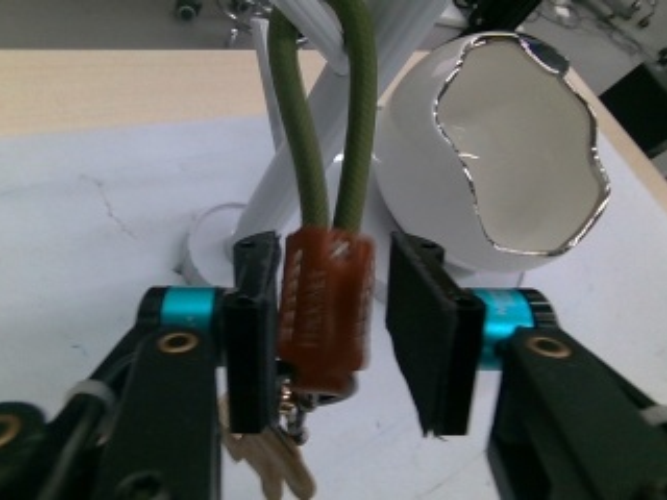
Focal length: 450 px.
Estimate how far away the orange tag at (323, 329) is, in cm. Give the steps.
Actual size ~ 3.4 cm
Endpoints: (318, 391), (332, 229)
Apparent size = sqrt((332 - 318)**2 + (391 - 229)**2) = 163 px
Depth = focal length * actual size / apparent size = 450 * 3.4 / 163 = 9.4 cm
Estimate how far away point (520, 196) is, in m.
0.295
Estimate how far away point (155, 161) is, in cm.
25.4
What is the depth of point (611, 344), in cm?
33.6
